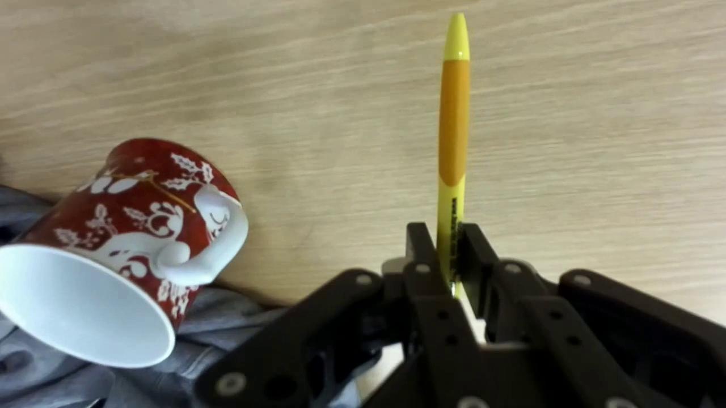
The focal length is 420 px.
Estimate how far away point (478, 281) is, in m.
0.138
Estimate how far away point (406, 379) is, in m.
0.086
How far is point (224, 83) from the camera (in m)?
0.213
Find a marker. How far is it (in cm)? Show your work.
Location: (454, 121)
Endpoints: (437, 154), (466, 156)
Size in pixels = √((466 − 437)² + (156 − 154)²) = 29 px
Physical size ≈ 1.0 cm
Depth = focal length × physical size ÷ size in pixels = 420 × 1.0 ÷ 29 = 14.5 cm
